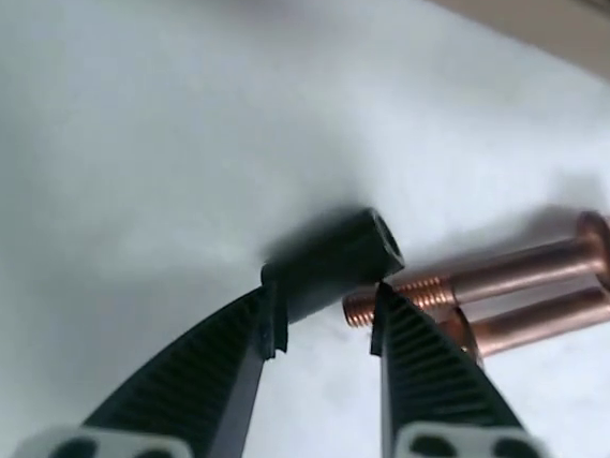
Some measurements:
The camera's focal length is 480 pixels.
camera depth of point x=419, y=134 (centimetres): 12
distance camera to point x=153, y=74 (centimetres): 12
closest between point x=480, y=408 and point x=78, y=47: point x=480, y=408
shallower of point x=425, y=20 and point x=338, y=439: point x=425, y=20
